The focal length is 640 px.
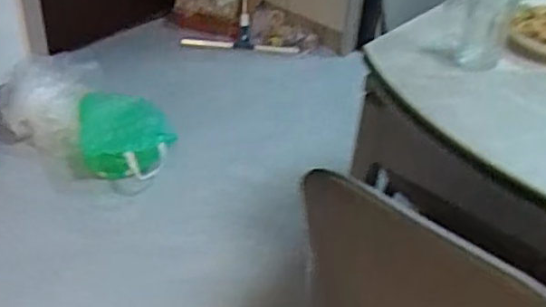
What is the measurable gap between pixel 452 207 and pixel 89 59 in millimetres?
1320

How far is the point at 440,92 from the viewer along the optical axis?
3.438 ft

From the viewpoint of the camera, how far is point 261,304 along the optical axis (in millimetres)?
1688

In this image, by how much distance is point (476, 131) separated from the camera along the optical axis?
3.236 ft

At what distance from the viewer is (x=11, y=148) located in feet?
6.478

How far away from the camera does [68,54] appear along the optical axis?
2.047m

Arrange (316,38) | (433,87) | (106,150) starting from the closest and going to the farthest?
(433,87) → (106,150) → (316,38)

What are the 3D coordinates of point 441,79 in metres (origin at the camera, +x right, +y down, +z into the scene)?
(0.271, -0.120, 1.071)

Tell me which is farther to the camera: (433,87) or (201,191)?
(201,191)

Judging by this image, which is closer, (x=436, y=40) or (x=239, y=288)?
(x=436, y=40)

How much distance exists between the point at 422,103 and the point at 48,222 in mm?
1204

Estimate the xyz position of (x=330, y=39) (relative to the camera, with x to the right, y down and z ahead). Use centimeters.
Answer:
(22.3, -45.5, 260.5)

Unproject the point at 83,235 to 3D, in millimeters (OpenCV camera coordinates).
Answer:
(-542, 233, 1787)

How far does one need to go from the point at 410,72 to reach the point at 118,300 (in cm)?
101.5

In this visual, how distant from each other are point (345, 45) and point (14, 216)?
1.394 meters

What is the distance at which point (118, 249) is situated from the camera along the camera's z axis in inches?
69.53

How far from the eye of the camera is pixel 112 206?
6.058ft

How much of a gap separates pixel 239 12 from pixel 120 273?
1.285 m

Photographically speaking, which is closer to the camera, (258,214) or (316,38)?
(258,214)

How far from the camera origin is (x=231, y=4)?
254.1 cm

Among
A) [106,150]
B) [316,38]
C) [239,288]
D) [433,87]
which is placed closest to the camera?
[433,87]

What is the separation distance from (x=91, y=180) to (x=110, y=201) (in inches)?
4.34

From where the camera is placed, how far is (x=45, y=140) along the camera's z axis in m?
1.963
